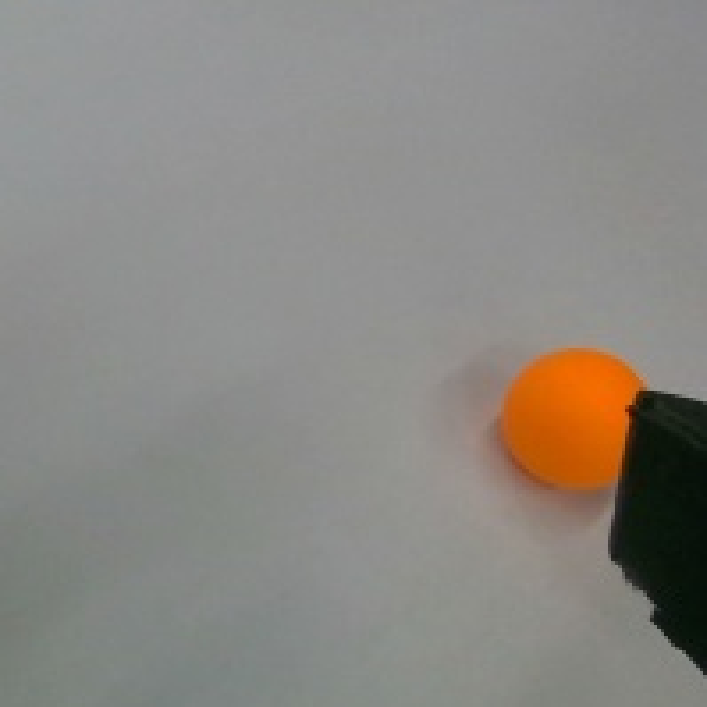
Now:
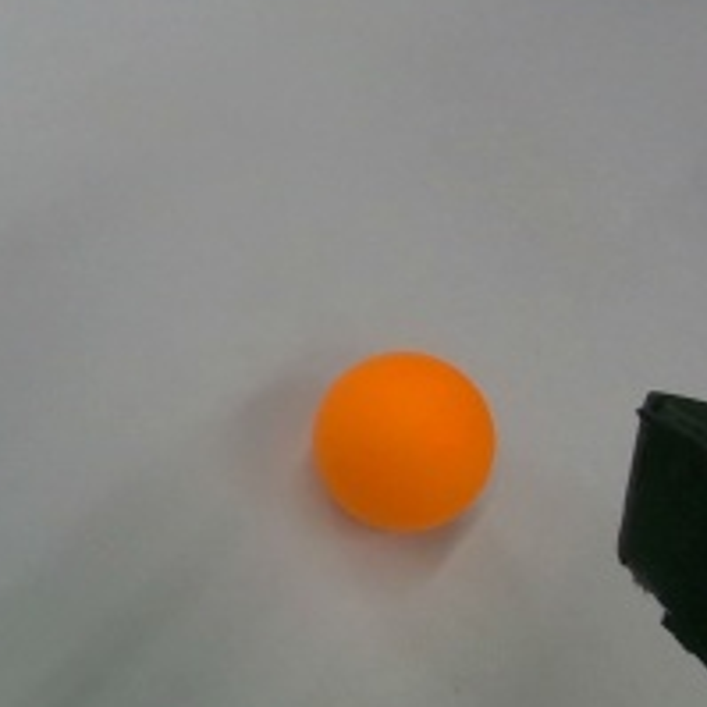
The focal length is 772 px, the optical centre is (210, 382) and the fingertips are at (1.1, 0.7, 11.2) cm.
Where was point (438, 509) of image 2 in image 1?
[603, 472]
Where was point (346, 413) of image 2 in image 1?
[530, 394]
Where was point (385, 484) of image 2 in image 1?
[564, 449]
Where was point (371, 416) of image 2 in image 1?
[551, 397]
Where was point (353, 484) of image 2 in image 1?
[534, 450]
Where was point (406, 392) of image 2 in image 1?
[581, 380]
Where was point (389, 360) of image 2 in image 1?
[568, 354]
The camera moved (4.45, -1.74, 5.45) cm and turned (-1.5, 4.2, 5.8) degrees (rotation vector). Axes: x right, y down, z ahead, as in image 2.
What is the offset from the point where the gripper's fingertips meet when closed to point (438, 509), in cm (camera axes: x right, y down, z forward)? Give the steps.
Same point in image 1: (603, 472)
Lens distortion: small
With the camera's turn undone = (603, 472) rotated by (1.5, -4.2, -5.8) degrees = (539, 413)
Disparity in x = 539 − 438 = 101 px
Pixels from centre = 539 − 210 = 329 px
Depth = (focal length × move right − pixels from centre × move ahead) ÷ disparity = (772 × 4.45 − 329 × 5.45) ÷ 101 = (3435.4 − 1793.05) ÷ 101 = 1642.35 ÷ 101 = 16.3 cm
Right of the camera = (x − centre x) × depth ÷ focal length = (438 − 210) × 16.3 ÷ 772 = 4.8 cm
Down from the camera = (y − centre y) × depth ÷ focal length = (509 − 382) × 16.3 ÷ 772 = 2.7 cm
From the fingertips = (right, down, depth) − fingertips = (4.8, 2.7, 16.3) − (1.1, 0.7, 11.2) = (3.7, 2.0, 5.1) cm
If I closed now, would that point be between the fingertips? no
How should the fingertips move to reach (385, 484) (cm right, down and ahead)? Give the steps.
Same point in image 1: (564, 449)
Lens distortion: small
With the camera's turn undone = (564, 449) rotated by (1.5, -4.2, -5.8) degrees = (501, 395)
Disparity in x = 501 − 385 = 116 px
Pixels from centre = 501 − 210 = 291 px
Depth = (focal length × move right − pixels from centre × move ahead) ÷ disparity = (772 × 4.45 − 291 × 5.45) ÷ 116 = (3435.4 − 1585.95) ÷ 116 = 1849.45 ÷ 116 = 15.9 cm
Right of the camera = (x − centre x) × depth ÷ focal length = (385 − 210) × 15.9 ÷ 772 = 3.6 cm
Down from the camera = (y − centre y) × depth ÷ focal length = (484 − 382) × 15.9 ÷ 772 = 2.1 cm
From the fingertips = (right, down, depth) − fingertips = (3.6, 2.1, 15.9) − (1.1, 0.7, 11.2) = (2.5, 1.4, 4.7) cm
If I closed now, would that point be between the fingertips? no
